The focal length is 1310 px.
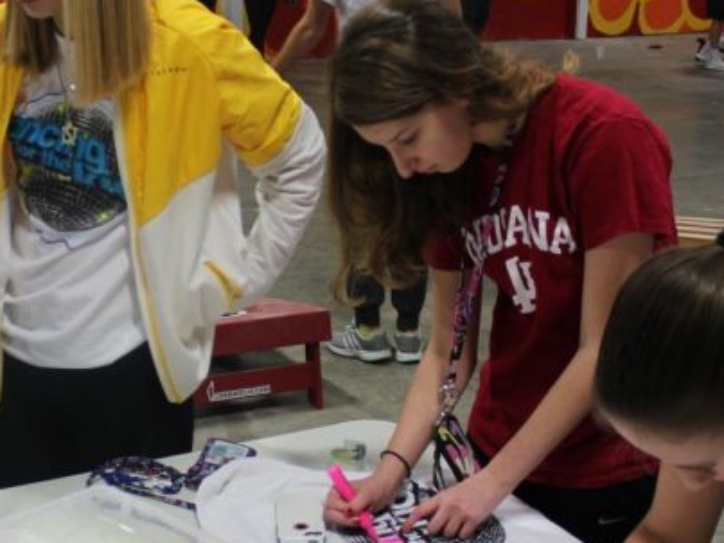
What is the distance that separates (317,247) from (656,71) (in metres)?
6.02

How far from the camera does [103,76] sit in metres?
1.94

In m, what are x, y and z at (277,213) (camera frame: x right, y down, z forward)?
(-0.14, -0.10, 2.18)

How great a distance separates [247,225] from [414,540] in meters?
4.31

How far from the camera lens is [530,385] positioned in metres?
1.88

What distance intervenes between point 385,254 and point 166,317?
0.39 m

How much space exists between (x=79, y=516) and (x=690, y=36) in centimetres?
1273

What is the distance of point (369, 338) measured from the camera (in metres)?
4.49

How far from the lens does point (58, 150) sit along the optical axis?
6.61ft

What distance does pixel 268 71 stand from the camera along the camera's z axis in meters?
2.11

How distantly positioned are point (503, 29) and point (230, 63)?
1083cm

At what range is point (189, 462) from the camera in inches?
79.7

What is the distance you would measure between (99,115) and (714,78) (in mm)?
9501

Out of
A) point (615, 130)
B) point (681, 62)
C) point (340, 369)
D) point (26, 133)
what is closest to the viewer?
point (615, 130)

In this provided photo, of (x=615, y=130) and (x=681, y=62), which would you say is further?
(x=681, y=62)

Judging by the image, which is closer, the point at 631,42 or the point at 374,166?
the point at 374,166

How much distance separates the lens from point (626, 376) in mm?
1167

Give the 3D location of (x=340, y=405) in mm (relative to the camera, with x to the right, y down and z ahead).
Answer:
(-68, 420, 4105)

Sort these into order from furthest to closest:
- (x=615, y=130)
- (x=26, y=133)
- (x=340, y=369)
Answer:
(x=340, y=369)
(x=26, y=133)
(x=615, y=130)

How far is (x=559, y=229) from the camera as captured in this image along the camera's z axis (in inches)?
68.9

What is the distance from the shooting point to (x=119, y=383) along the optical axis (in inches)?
81.6

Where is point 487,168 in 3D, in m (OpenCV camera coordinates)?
(0.17, -0.14, 1.82)
